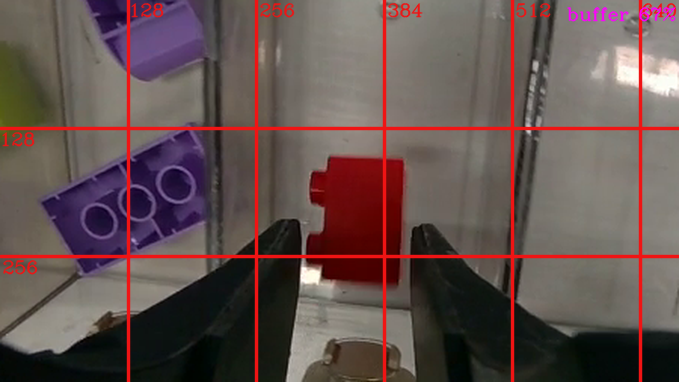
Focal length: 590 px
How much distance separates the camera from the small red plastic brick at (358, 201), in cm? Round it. 16
